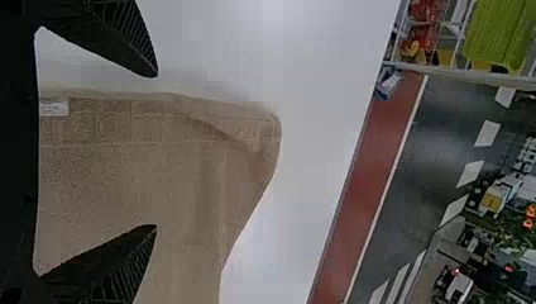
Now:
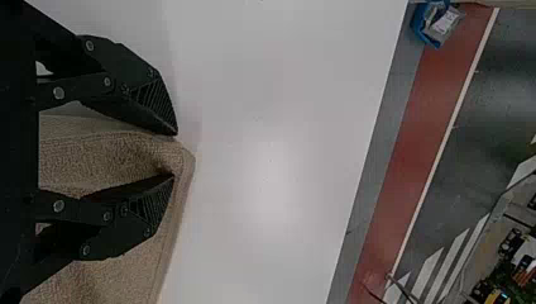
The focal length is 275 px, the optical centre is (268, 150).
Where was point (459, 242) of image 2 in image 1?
[402, 276]
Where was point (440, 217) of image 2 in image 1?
[386, 249]
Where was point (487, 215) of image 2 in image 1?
[424, 252]
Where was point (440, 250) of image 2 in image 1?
[386, 282]
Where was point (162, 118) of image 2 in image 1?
moved
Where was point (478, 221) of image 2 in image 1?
[417, 256]
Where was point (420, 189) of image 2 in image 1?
[370, 221]
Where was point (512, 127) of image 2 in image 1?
[442, 172]
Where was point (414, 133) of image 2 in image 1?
[365, 170]
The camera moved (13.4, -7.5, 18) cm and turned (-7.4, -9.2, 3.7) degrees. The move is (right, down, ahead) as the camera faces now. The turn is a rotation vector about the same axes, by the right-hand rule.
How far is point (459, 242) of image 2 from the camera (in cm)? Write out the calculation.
In image 1: (402, 276)
Lens distortion: small
With the camera's turn undone = (402, 276) rotated by (7.4, 9.2, -3.7) degrees = (461, 235)
Parallax in y = 235 - 242 = -7 px, too small to triangulate
Depth: about 476.2 cm
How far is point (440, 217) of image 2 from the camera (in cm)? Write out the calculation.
In image 1: (386, 249)
Lens distortion: small
With the camera's turn undone = (386, 249) rotated by (7.4, 9.2, -3.7) degrees = (442, 208)
Parallax in y = 208 - 217 = -9 px, too small to triangulate
Depth: about 357.1 cm
